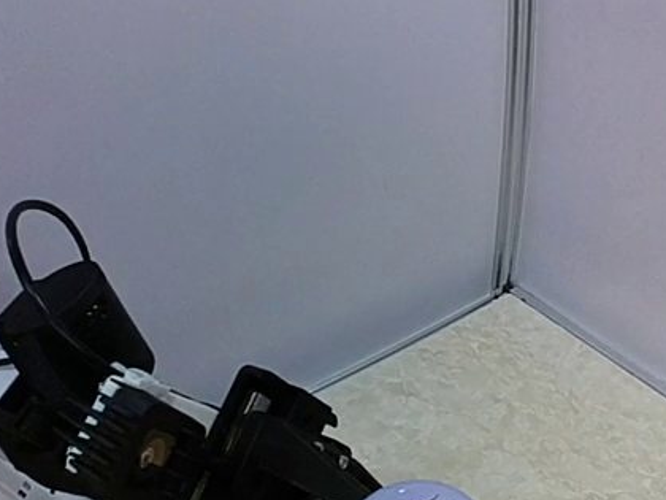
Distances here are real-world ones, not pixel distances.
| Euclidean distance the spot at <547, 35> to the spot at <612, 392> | 54 cm |
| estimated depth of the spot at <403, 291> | 86 cm |
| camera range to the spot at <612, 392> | 70 cm |
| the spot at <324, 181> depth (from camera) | 69 cm |
